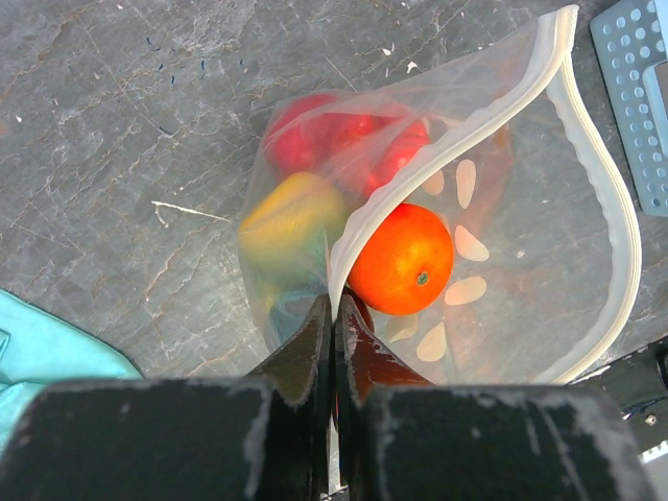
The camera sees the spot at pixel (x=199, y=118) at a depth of 0.343 m.
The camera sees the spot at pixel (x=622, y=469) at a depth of 0.029 m.
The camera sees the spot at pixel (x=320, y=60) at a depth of 0.347 m.
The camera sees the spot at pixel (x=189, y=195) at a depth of 0.351 m.
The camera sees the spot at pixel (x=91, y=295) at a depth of 0.355 m.
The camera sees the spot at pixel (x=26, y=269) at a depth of 0.346 m.
